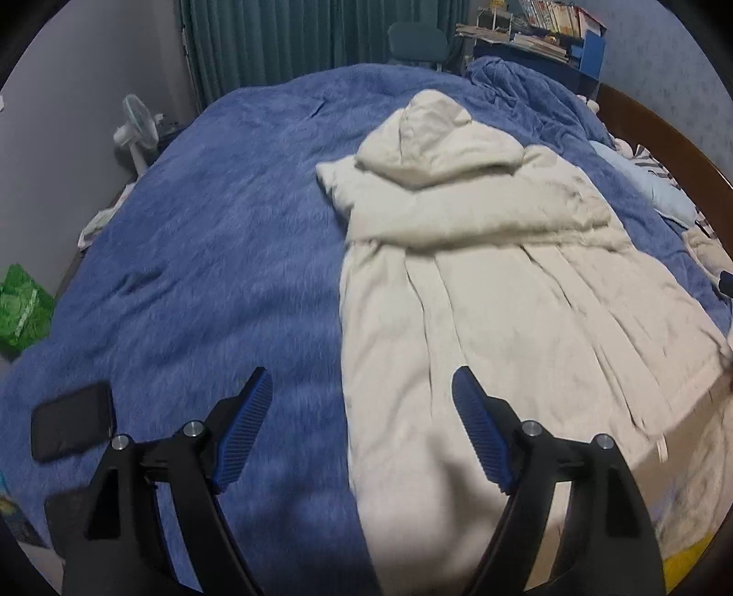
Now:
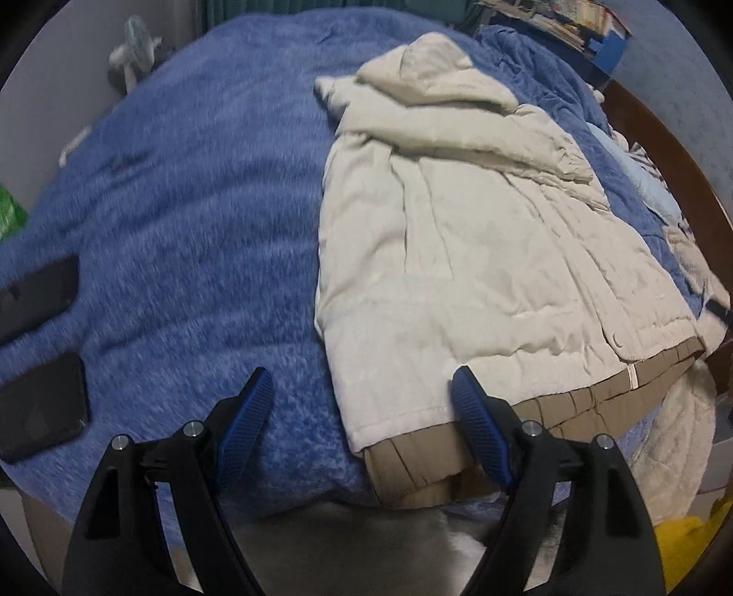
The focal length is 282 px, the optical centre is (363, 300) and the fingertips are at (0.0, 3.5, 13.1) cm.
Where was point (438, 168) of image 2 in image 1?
[456, 264]
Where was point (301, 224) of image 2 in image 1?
[324, 367]
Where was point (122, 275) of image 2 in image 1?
[158, 417]
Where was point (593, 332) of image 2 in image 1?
[622, 423]
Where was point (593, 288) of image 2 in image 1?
[623, 370]
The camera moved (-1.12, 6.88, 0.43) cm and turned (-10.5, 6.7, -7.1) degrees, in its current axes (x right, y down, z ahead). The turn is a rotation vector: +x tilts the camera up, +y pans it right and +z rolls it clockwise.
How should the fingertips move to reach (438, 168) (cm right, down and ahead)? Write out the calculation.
In image 1: (456, 264)
Lens distortion: too large to triangulate
Depth ≈ 28.3 cm
Right of the camera ≈ 8.4 cm
Down from the camera ≈ -14.8 cm
Offset = (right, down, depth) - fingertips = (8.4, -14.8, 28.3) - (0.0, 3.5, 13.1) = (8.4, -18.3, 15.2) cm
Between the fingers? no
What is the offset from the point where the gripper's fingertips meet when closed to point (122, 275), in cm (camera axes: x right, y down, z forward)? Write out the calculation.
In image 1: (158, 417)
Lens distortion: too large to triangulate
Depth ≈ 17.7 cm
Right of the camera ≈ -20.9 cm
Down from the camera ≈ -2.1 cm
Offset = (right, down, depth) - fingertips = (-20.9, -2.1, 17.7) - (0.0, 3.5, 13.1) = (-20.9, -5.6, 4.6) cm
Between the fingers? no
